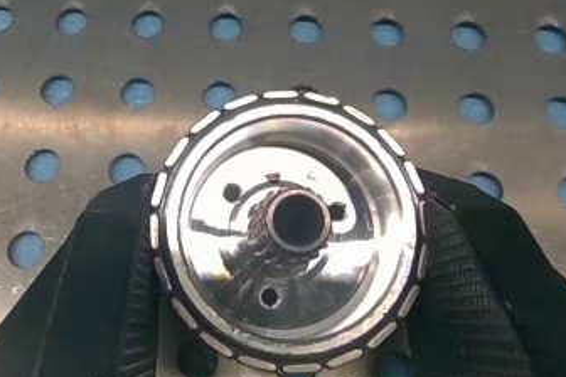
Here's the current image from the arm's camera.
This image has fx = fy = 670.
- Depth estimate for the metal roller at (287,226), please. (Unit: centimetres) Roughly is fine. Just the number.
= 8
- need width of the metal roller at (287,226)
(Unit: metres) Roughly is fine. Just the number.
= 0.03
